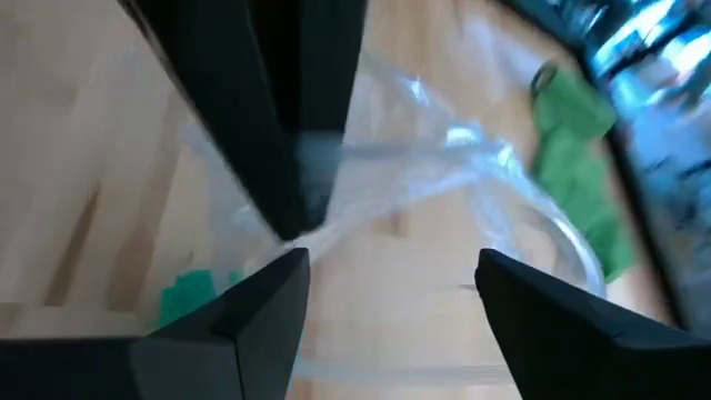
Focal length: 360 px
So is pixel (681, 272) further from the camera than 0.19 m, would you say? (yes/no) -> yes
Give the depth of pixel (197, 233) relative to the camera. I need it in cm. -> 15.3 cm
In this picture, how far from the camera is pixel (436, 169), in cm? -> 25.4 cm
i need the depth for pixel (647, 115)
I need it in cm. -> 315.4 cm
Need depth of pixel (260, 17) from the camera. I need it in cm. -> 4.3 cm
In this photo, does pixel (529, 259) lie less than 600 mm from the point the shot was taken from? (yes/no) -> yes
